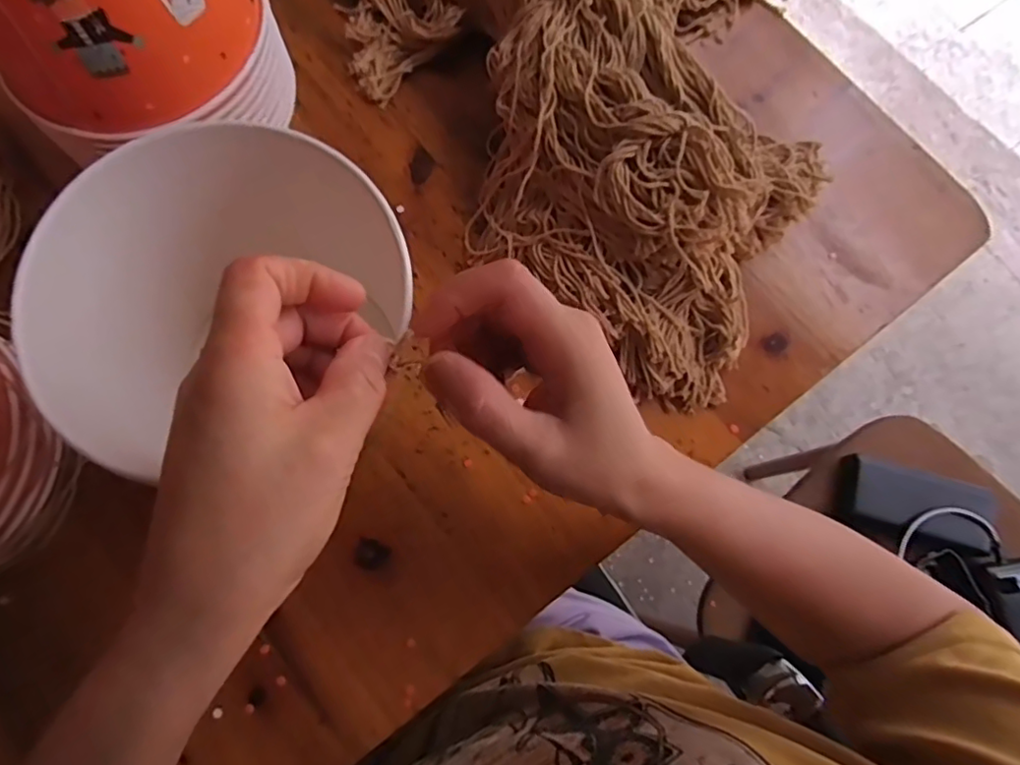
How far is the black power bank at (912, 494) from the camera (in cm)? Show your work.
Opposite edges: (831, 502), (993, 543)
True size ≈ 18.0 cm
Size in pixels = √((993 − 831)² + (543 − 502)²) = 167 px
Focal length ≈ 600 px
Distance = focal length × true size / size in pixels = 600 × 18.0 / 167 = 64.7 cm
